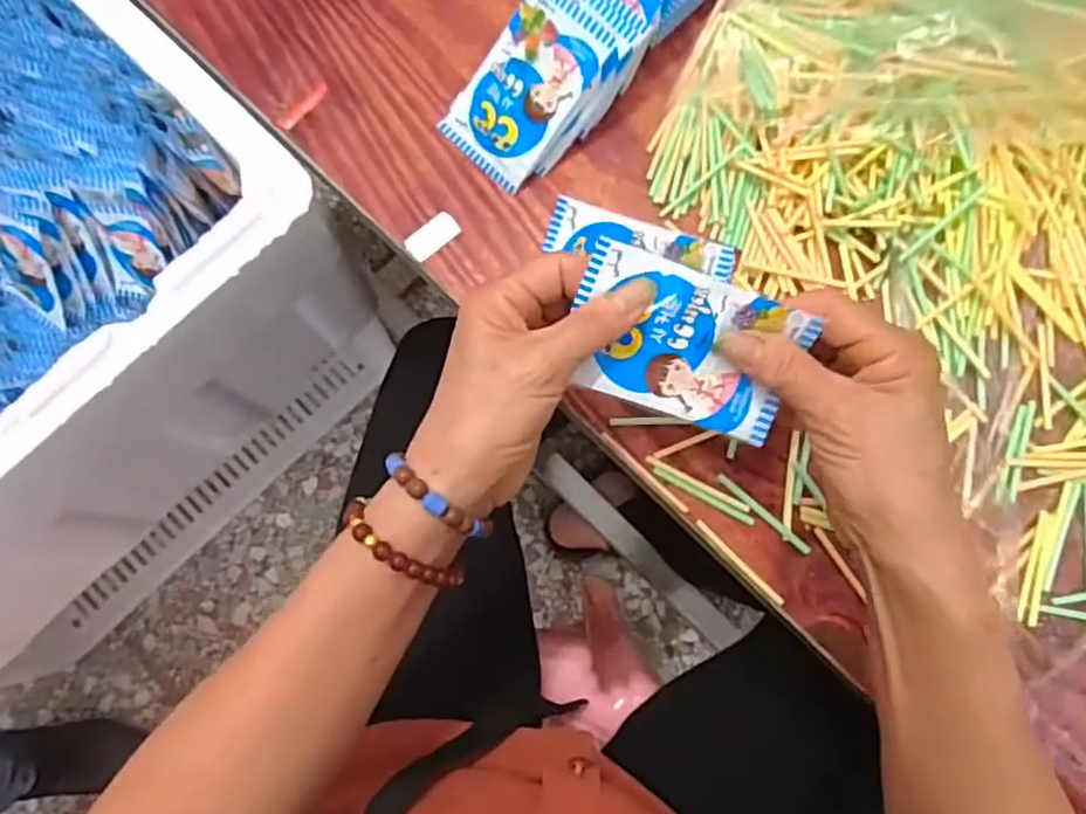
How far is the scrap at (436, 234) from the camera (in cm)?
43.5
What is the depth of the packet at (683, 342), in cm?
32.4
